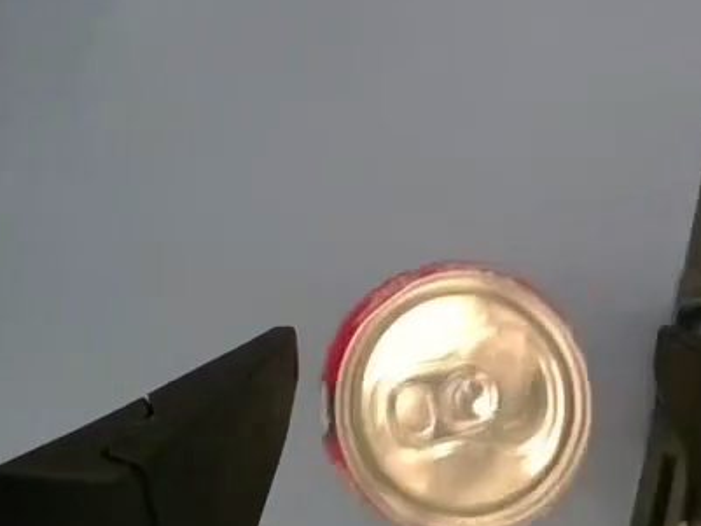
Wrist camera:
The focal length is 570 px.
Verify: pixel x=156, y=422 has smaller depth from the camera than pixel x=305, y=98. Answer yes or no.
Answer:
yes
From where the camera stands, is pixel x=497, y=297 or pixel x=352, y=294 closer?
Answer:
Pixel x=497, y=297 is nearer the lens.
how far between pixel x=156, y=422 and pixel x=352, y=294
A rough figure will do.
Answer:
They're about 18 cm apart.
